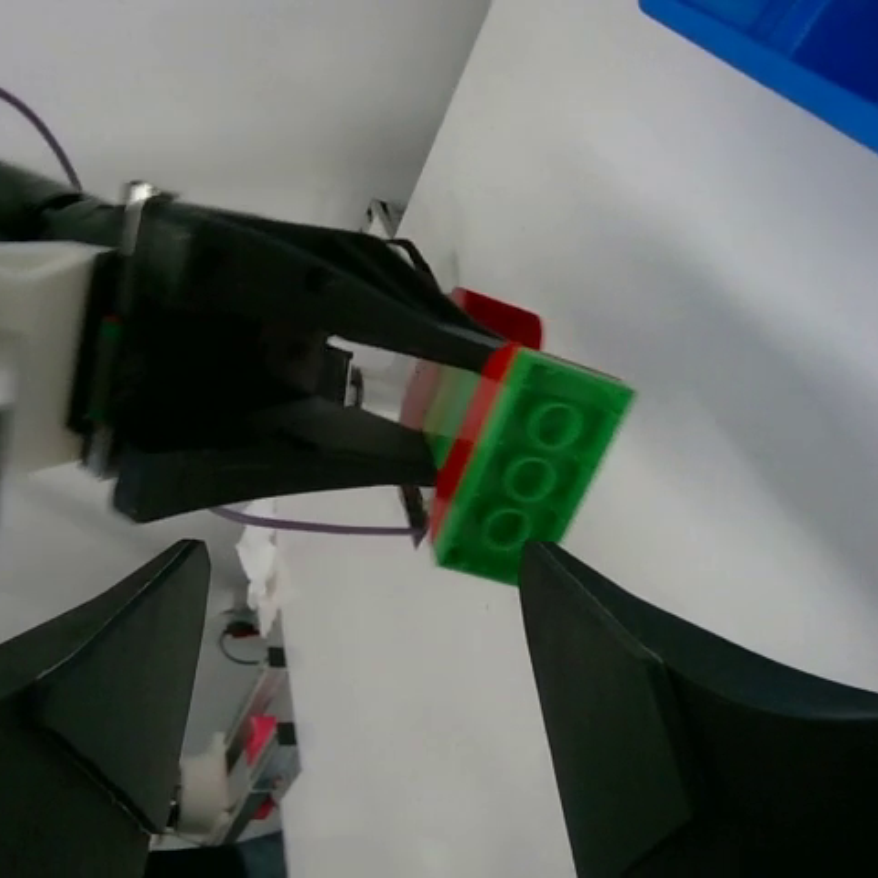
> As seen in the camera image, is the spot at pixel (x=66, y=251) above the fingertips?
Yes.
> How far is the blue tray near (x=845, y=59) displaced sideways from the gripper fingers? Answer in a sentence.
The TCP must translate sideways to align with the blue tray, by 19.7 cm to the right.
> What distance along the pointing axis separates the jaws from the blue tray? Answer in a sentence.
The axial distance from the jaws to the blue tray is 22.8 cm.
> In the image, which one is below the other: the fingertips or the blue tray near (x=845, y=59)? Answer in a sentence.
In the image, the fingertips are below the blue tray near (x=845, y=59).
